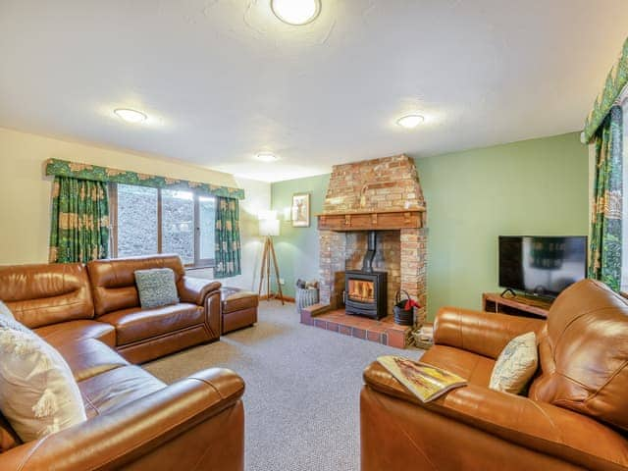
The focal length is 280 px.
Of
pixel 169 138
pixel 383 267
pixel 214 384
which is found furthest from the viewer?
pixel 383 267

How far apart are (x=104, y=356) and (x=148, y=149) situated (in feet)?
8.78

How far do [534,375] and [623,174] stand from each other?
69.9 inches

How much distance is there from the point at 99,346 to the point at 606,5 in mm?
3445

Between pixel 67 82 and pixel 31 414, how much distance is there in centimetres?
217

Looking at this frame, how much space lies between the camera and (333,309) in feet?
13.9

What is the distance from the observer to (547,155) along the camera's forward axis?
3010mm

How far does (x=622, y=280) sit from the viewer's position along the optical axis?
2084mm

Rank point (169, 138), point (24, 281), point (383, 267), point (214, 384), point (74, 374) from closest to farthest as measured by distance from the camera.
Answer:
point (214, 384)
point (74, 374)
point (24, 281)
point (169, 138)
point (383, 267)

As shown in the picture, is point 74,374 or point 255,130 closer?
point 74,374

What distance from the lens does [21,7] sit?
133cm

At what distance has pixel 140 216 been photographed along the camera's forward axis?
154 inches

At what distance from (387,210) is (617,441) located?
9.96ft

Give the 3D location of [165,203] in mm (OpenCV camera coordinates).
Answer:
(-2231, -479, 4164)

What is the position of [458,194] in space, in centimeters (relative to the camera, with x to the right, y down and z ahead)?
(186, -52, 357)

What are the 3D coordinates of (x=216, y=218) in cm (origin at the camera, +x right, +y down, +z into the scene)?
(-163, -29, 464)

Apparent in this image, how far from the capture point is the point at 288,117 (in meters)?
2.54

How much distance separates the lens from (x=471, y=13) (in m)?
1.34

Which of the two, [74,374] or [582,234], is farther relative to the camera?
[582,234]

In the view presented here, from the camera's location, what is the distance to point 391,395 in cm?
114

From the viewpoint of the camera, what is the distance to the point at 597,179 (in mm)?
2357

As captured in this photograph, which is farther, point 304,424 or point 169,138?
point 169,138

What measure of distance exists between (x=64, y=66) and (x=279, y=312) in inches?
146
